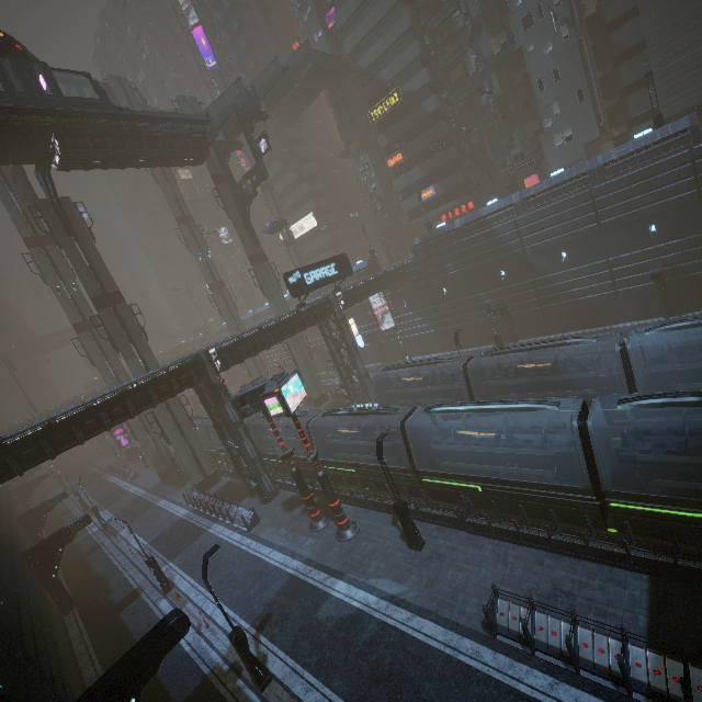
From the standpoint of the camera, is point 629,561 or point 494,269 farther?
point 494,269

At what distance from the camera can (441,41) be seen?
136ft

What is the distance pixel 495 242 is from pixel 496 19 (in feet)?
82.1

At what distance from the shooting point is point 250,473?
27.8 metres

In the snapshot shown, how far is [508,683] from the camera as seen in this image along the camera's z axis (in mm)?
10461

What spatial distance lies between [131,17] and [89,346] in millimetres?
82344

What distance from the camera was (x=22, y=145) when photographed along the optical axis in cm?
2361

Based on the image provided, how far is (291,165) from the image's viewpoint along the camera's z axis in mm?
62531

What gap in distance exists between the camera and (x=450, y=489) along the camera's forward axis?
17938mm

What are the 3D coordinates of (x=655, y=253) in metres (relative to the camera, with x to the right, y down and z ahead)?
(24.08, -7.68, 27.77)

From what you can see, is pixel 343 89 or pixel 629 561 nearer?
pixel 629 561

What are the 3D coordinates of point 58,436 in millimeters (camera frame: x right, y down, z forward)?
(-14874, 4325, 17859)

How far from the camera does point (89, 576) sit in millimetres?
26125

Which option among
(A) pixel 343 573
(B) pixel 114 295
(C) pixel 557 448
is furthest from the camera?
(B) pixel 114 295

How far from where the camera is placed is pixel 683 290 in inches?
1093

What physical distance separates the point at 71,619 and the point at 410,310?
1572 inches

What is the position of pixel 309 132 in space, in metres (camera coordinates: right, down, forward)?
(-7.33, -39.00, 62.56)

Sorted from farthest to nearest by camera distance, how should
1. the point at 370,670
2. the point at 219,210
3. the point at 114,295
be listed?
1. the point at 219,210
2. the point at 114,295
3. the point at 370,670

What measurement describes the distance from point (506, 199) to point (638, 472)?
28259mm

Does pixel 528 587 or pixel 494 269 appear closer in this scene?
pixel 528 587

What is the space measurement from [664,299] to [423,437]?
24.3 m

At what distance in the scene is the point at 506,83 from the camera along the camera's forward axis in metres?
41.8

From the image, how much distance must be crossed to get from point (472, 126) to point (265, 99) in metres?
24.8
